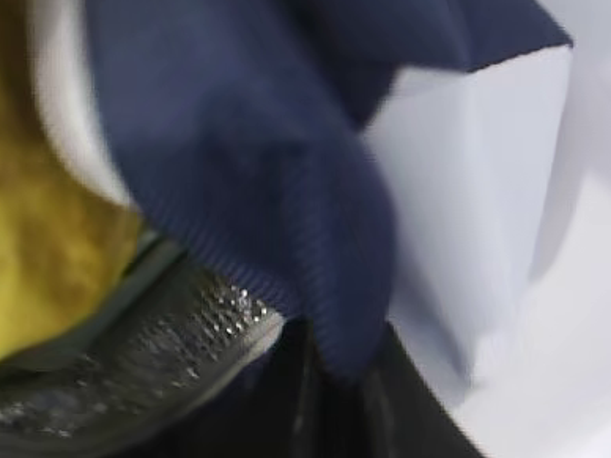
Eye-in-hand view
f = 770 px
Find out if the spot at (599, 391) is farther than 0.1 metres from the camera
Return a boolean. True
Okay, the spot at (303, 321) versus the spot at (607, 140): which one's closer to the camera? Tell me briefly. The spot at (303, 321) is in front.
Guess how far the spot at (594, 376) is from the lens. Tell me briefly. Around 0.212 metres.
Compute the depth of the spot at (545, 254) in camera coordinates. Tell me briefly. I'd estimate 0.213 metres.
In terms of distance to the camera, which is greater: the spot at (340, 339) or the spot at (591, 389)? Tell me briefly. Farther: the spot at (591, 389)
